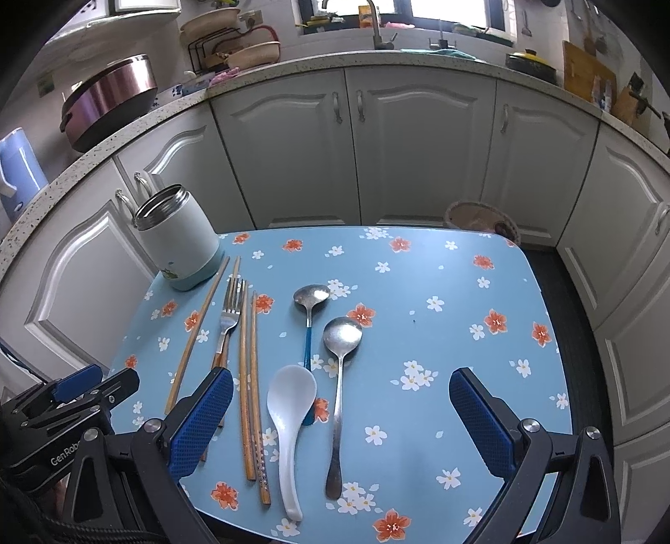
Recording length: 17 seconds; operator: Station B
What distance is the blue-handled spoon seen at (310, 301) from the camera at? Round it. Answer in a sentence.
The blue-handled spoon seen at (310, 301) sits about 26 cm away.
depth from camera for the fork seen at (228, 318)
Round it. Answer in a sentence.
Its depth is about 27 cm.
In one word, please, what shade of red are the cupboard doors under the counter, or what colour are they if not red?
Grey
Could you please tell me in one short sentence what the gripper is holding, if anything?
The gripper isn't holding anything.
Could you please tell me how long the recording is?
17 seconds
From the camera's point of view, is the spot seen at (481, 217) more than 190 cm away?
No
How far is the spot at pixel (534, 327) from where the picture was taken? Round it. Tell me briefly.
About 22 cm.
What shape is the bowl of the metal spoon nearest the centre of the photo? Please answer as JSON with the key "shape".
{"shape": "oval"}
